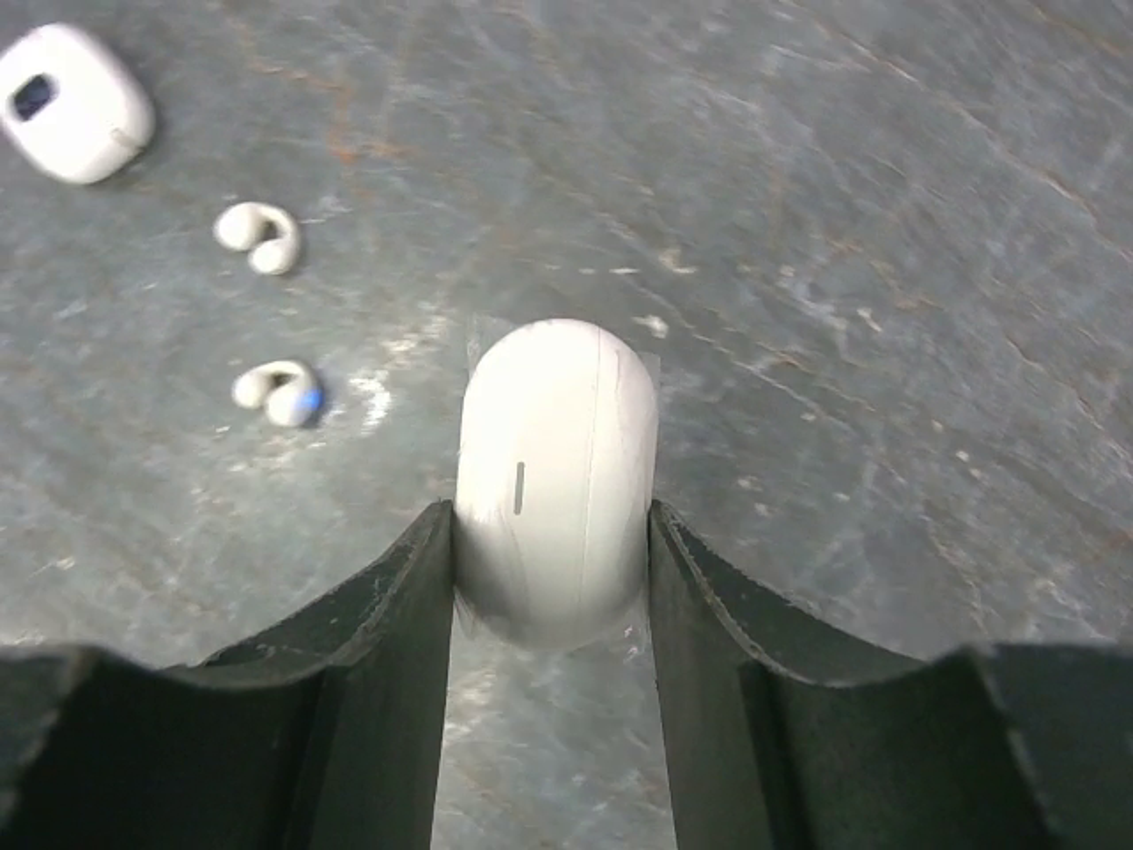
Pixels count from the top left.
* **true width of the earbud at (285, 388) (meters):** 0.03
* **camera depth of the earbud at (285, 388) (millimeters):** 242
